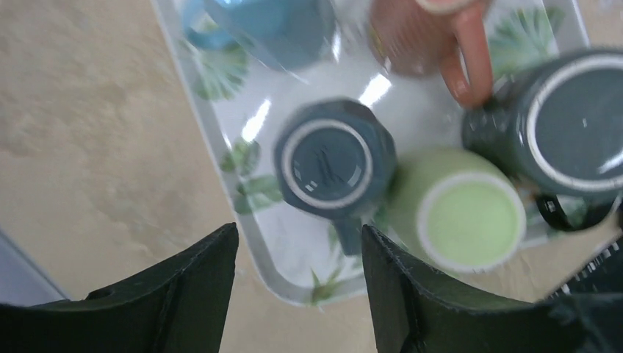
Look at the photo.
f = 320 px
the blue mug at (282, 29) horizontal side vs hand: Left.
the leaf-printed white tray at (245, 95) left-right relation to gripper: Left.
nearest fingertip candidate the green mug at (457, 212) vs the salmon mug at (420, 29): The green mug.
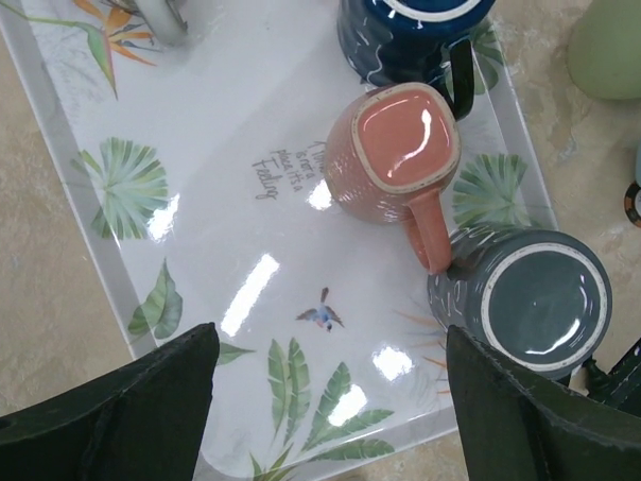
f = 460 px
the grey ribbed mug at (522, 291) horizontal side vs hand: Right.
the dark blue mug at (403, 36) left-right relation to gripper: Right.
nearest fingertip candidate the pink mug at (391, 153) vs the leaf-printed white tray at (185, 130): The pink mug.
